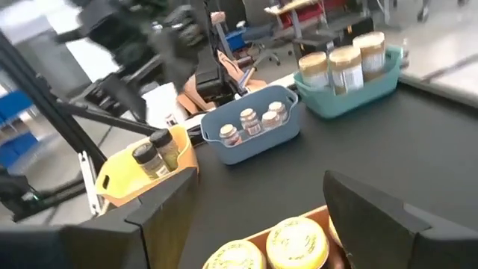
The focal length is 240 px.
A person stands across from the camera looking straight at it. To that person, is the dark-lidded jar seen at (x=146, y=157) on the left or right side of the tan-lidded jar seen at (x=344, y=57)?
Right

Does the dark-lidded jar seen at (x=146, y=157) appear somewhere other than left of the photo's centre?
No

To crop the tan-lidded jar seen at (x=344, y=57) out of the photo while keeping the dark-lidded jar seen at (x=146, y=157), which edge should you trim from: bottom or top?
Top

